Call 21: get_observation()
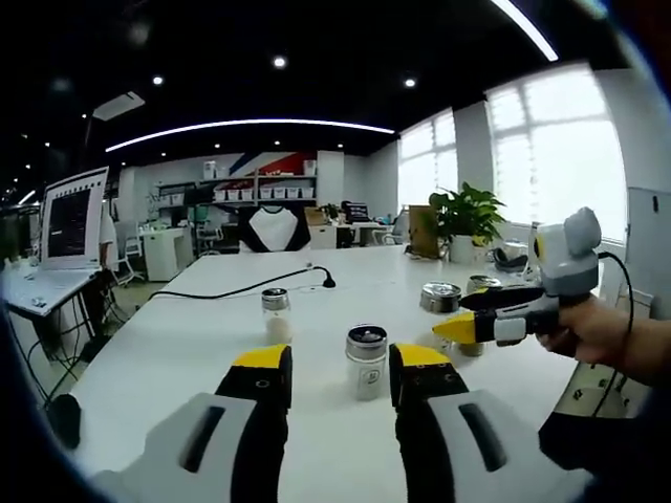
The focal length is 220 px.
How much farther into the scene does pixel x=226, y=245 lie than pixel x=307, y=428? 13.4 feet
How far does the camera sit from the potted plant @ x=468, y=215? 2.7 feet
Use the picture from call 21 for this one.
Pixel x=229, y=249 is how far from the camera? 13.9 feet
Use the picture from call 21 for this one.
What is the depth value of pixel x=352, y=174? 18.2 feet
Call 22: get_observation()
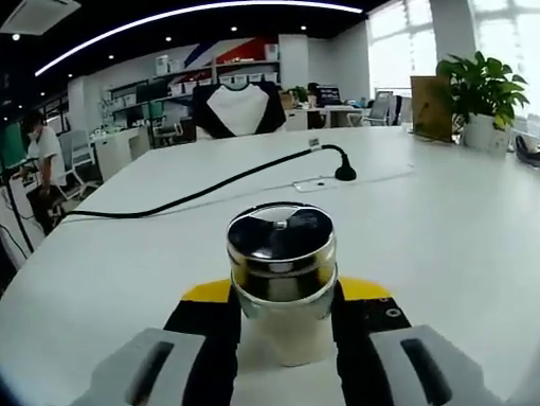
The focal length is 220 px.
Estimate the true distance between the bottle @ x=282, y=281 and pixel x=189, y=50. 18.4 feet
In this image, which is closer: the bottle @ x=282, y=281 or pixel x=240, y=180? the bottle @ x=282, y=281
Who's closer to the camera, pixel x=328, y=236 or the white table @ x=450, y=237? pixel x=328, y=236
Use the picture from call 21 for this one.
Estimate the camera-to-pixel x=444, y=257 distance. 3.2 feet
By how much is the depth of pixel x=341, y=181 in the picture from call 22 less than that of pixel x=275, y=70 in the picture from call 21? 5.9 feet
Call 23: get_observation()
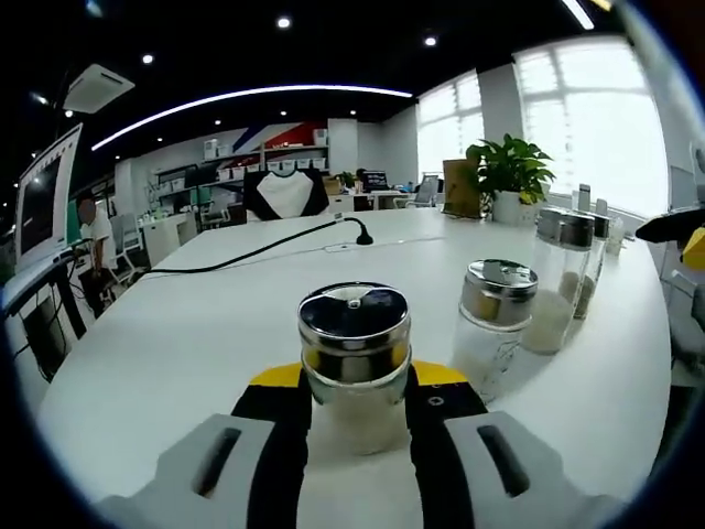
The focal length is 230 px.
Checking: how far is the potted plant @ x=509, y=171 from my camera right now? 2.2 feet
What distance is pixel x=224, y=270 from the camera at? 1.2 feet
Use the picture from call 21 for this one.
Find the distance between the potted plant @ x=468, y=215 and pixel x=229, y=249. 14.8 feet
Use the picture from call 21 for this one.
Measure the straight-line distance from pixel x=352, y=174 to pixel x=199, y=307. 18.3 feet
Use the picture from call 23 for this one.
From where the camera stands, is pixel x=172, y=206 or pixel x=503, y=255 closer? pixel x=503, y=255
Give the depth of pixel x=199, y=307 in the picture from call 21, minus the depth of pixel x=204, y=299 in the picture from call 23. 0.5 feet
